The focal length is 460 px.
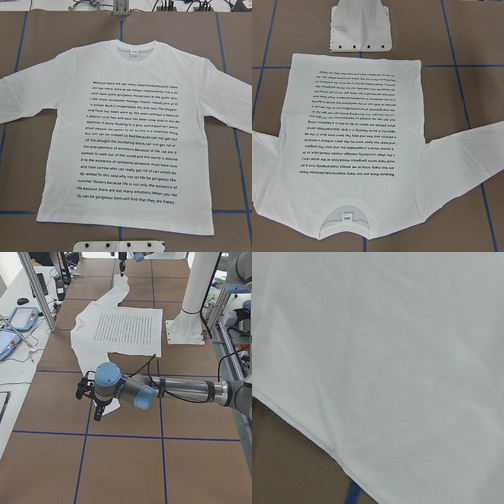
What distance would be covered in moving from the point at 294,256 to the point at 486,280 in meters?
0.161

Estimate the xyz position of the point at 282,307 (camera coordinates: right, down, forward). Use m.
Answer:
(-0.075, -0.056, 0.382)

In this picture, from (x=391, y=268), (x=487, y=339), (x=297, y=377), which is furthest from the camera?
(x=297, y=377)

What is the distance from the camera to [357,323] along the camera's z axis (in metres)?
0.351

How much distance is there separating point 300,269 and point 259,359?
0.260 feet

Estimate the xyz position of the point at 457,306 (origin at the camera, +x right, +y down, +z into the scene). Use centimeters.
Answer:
(5.5, -5.1, 32.0)

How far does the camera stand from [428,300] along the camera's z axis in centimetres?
32.9

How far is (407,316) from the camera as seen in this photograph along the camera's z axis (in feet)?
1.098

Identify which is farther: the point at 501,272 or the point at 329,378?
the point at 329,378

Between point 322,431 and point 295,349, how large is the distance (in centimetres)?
6.9

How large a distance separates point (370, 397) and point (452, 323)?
3.17 inches

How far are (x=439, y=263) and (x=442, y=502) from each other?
0.168 metres

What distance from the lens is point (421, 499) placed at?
12.40 inches

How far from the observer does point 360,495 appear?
0.338 metres

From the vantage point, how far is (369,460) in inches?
13.20

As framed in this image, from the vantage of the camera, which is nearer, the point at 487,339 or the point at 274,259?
the point at 487,339

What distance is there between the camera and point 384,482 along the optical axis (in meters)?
0.329

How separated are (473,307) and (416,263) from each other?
0.058m

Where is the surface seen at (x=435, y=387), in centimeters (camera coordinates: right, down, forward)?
(4.0, 0.7, 31.8)

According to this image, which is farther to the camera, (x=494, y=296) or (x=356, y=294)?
(x=356, y=294)

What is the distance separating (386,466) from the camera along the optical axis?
32.9 centimetres

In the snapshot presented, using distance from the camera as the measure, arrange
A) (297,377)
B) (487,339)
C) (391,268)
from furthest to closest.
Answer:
(297,377) > (391,268) > (487,339)

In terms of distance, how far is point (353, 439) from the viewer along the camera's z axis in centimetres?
34.2
